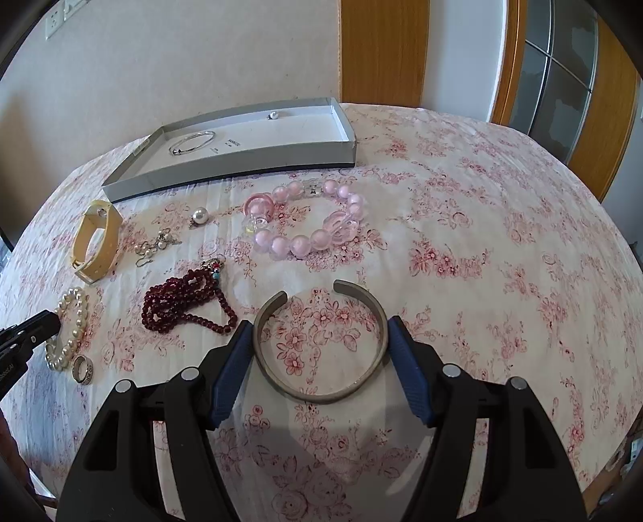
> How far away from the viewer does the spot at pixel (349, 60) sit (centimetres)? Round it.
About 33cm from the camera.
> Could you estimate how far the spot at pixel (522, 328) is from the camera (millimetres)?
Approximately 115mm.
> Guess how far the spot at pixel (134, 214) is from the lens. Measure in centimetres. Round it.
The spot at pixel (134, 214) sits about 20cm away.
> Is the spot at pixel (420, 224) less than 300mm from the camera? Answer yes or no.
Yes.
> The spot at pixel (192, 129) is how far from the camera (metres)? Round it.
0.33m, roughly.
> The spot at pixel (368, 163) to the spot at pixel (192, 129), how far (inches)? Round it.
roughly 12in
